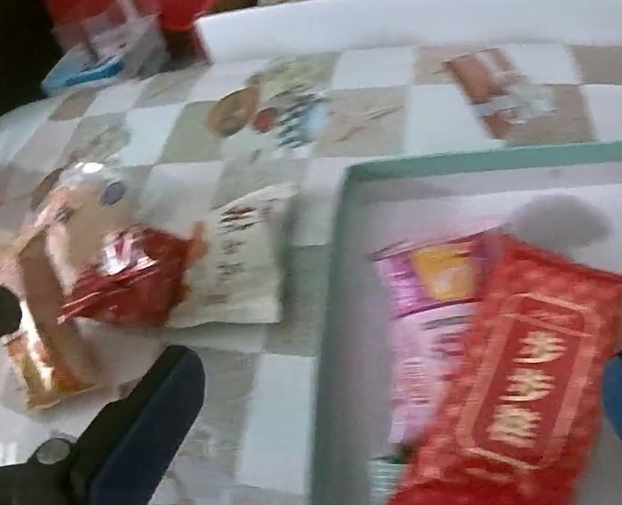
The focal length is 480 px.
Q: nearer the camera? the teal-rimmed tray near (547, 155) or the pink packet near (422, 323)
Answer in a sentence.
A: The nearer to the camera, of the teal-rimmed tray near (547, 155) and the pink packet near (422, 323), is the pink packet.
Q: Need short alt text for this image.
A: Wrapped packets on a table and in a tray
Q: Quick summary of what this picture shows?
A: A gripper's view of a table with a checked, printed covering, with some wrapped snack-like packets lying loose on the left and others in a green-rimmed tray on the right.
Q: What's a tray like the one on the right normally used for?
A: Holding or carrying small items
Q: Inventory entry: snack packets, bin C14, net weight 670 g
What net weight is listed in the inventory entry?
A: 670 g
